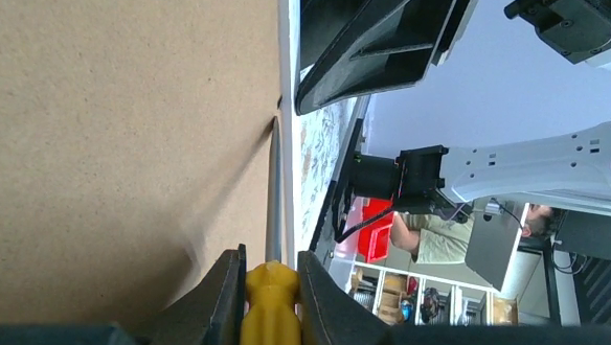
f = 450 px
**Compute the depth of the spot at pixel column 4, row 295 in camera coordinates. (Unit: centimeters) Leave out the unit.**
7.0

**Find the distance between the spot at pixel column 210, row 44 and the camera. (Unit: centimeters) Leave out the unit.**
13.2

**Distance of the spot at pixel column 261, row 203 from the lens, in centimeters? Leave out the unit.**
20.9

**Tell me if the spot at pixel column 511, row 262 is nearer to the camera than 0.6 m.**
no

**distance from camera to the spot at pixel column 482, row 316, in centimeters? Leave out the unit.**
476.7

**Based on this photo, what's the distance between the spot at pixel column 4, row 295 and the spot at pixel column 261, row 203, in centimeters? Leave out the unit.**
14.2

